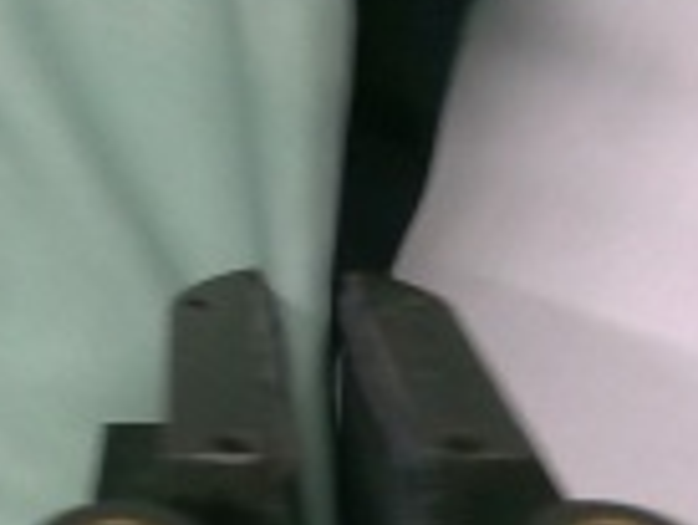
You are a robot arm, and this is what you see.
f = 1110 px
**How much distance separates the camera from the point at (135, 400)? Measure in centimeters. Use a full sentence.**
The point at (135, 400) appears at a camera distance of 13.0 centimeters.

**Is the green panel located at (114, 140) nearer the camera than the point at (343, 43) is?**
No.

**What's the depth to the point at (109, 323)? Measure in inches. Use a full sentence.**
The point at (109, 323) is at a depth of 5.3 inches.

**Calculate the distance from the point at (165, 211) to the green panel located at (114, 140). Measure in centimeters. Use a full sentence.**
Measured in 3D, the distance from the point at (165, 211) to the green panel located at (114, 140) is 1.5 centimeters.

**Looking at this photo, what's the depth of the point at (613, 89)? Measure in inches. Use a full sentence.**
The point at (613, 89) lies at roughly 5.9 inches from the camera.

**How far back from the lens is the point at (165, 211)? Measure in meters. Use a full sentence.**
The camera is separated from the point at (165, 211) by 0.130 meters.

